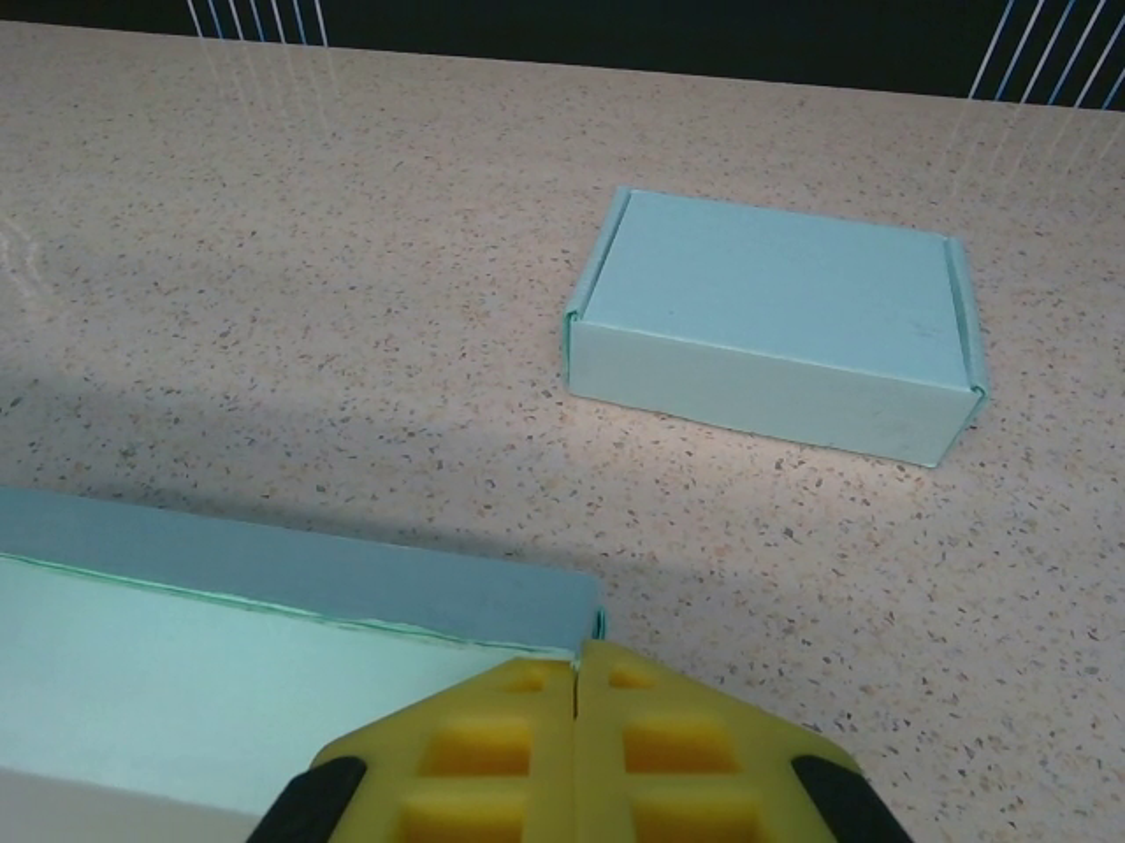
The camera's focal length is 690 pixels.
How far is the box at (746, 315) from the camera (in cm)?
25.5
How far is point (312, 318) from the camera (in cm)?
32.5
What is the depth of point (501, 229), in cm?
37.6
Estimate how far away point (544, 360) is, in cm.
30.6
